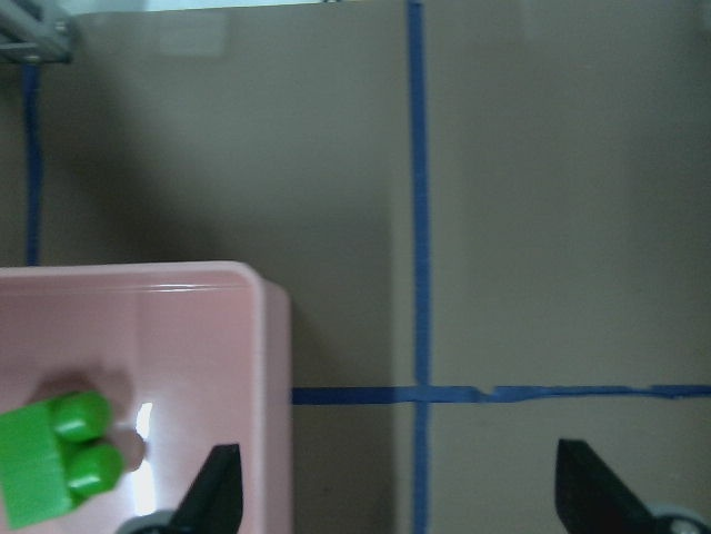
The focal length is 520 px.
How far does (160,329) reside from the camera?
0.310 meters

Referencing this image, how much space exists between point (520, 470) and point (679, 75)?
0.248 metres

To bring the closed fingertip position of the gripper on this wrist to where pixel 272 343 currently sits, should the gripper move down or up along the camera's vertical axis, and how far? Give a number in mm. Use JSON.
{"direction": "up", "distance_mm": 21}

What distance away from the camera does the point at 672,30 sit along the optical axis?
30.0cm

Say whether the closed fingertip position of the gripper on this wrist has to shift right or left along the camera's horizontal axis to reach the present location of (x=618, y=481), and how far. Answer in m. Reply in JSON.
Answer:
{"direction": "right", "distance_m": 0.049}

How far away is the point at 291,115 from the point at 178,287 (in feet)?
0.405

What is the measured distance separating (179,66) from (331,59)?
9.3 centimetres

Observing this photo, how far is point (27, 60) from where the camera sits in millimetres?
317

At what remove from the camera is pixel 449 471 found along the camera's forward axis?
30.1 centimetres

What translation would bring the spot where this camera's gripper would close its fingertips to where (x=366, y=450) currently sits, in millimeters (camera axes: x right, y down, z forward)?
(-7, 50, 144)

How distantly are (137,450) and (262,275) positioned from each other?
129 millimetres

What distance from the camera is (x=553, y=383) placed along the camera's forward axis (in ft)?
0.985

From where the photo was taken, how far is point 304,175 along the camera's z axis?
1.018 ft

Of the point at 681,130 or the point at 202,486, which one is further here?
the point at 681,130

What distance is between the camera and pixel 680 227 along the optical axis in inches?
11.72

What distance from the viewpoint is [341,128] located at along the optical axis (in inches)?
12.19

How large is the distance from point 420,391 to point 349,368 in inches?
1.72

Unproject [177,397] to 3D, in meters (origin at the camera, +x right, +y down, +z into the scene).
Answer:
(-0.108, 0.078, 0.309)

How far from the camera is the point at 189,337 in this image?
309 mm

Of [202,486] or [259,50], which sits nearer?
[202,486]

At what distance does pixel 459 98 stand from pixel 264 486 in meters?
0.235

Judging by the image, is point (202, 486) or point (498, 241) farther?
point (498, 241)

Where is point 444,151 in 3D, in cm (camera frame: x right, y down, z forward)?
(5.2, -6.8, 30.6)

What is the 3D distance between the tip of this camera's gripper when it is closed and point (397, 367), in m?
0.145

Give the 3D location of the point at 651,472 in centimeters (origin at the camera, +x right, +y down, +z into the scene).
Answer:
(16.9, 11.8, 29.5)
